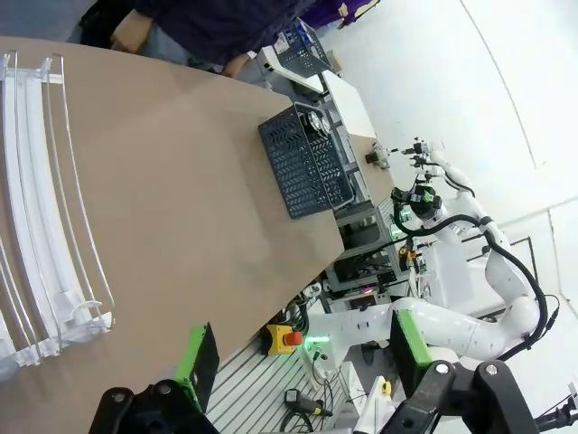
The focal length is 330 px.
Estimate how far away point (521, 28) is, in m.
2.62
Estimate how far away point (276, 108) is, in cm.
100.9
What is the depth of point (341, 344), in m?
0.97
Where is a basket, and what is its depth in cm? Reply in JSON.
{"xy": [312, 178], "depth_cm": 82.9}
